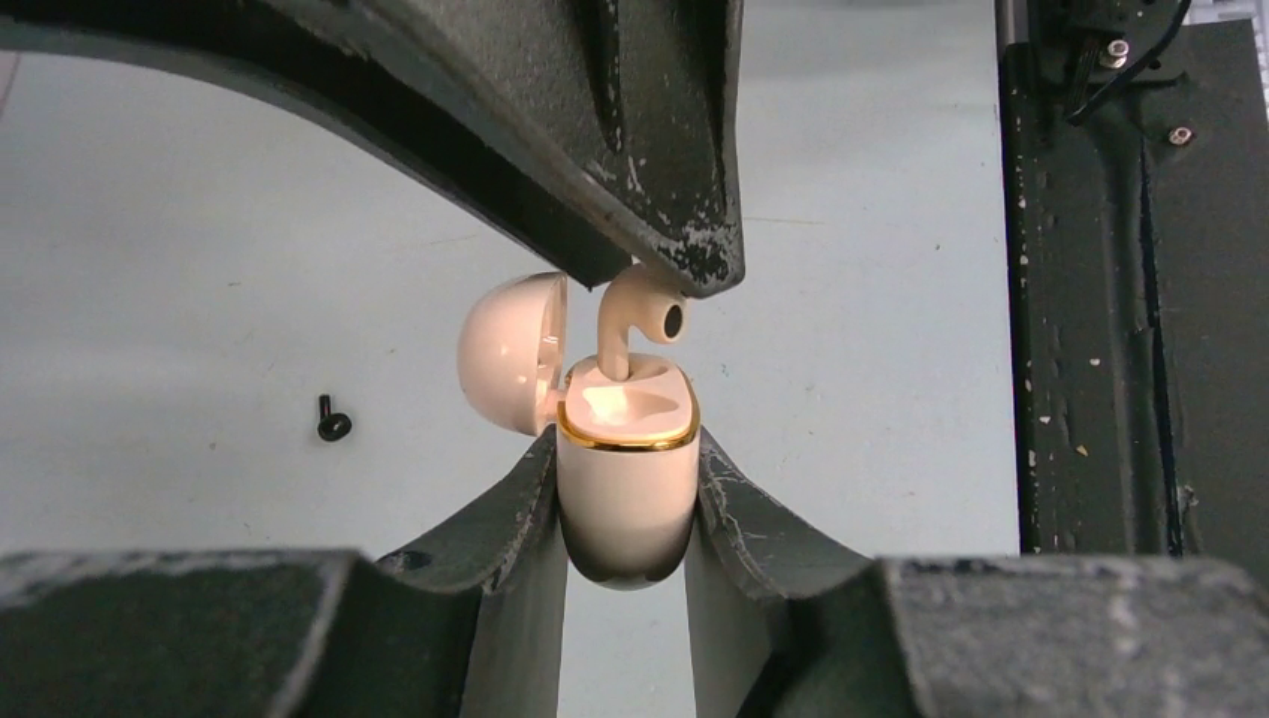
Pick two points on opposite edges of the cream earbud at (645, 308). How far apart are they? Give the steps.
True size ≈ 1.8 cm
Endpoints: (599, 345), (674, 286)
Size in pixels = √((674 − 599)² + (345 − 286)²) = 95 px
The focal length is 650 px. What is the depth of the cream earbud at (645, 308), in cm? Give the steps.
Distance from the camera = focal length × true size ÷ size in pixels = 650 × 1.8 ÷ 95 = 12.3 cm
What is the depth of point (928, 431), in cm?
32.4
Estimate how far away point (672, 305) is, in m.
0.120
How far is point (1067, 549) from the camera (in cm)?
30.0
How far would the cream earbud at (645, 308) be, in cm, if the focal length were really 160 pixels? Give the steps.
Distance from the camera = focal length × true size ÷ size in pixels = 160 × 1.8 ÷ 95 = 3.0 cm
